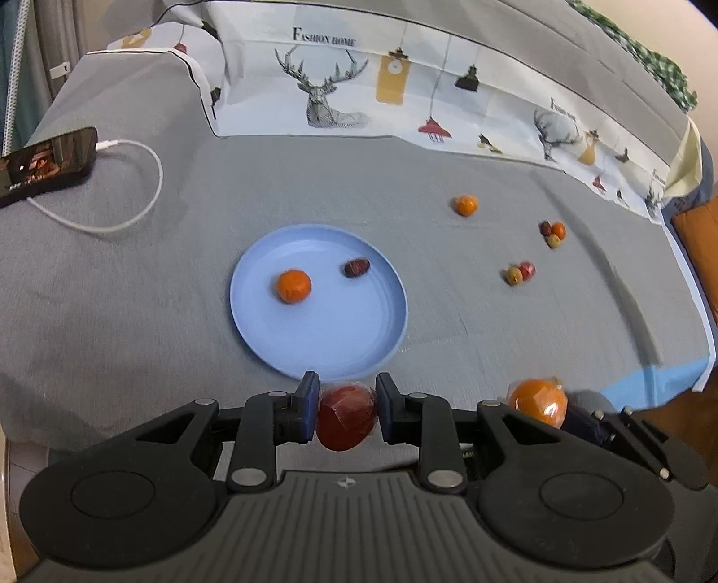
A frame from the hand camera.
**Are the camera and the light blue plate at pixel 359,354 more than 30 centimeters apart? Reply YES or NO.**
YES

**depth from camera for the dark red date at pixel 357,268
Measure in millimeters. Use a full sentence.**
The depth of the dark red date at pixel 357,268 is 401 millimeters.

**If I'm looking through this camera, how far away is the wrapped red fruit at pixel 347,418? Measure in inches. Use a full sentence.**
From the viewpoint of this photo, the wrapped red fruit at pixel 347,418 is 5.1 inches away.

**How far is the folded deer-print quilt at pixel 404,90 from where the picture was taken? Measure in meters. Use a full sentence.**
In camera coordinates, the folded deer-print quilt at pixel 404,90 has a depth of 0.604 meters.

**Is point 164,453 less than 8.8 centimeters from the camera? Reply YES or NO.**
YES

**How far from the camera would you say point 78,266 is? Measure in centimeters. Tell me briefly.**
Point 78,266 lies at roughly 19.8 centimeters from the camera.

